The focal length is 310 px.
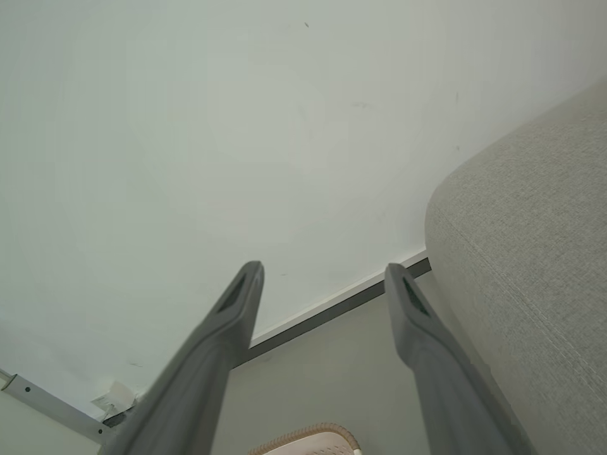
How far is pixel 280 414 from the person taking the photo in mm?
685

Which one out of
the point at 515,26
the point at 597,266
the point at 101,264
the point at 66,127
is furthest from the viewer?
the point at 101,264

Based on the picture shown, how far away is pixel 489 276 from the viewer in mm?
273

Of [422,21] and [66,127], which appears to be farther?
[66,127]

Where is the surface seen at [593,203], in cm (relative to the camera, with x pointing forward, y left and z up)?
(22.0, -22.6, 2.0)

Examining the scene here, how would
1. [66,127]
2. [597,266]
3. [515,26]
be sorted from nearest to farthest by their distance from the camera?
1. [597,266]
2. [515,26]
3. [66,127]

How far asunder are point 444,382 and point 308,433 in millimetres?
480

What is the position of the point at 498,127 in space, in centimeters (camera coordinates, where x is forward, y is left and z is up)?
(60.2, -39.2, 20.2)

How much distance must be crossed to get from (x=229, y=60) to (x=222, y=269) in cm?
44.3

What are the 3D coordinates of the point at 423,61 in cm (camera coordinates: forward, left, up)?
(55.5, -21.5, 29.8)

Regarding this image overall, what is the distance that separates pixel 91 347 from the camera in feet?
2.870

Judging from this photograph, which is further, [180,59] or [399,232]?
[399,232]

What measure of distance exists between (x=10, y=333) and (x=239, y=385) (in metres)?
0.648

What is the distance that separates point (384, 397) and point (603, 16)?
2.665 feet

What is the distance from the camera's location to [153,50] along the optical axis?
559mm

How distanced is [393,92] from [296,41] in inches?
7.58

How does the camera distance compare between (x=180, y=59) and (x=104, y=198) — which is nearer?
(x=180, y=59)

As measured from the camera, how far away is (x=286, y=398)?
713 millimetres

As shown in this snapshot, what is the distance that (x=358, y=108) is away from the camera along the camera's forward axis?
23.34 inches

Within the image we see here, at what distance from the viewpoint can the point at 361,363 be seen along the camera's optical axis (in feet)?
2.187

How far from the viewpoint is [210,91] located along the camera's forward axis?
0.587 meters

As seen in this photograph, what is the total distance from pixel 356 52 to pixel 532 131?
0.333 metres

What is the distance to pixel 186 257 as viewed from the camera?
29.26 inches
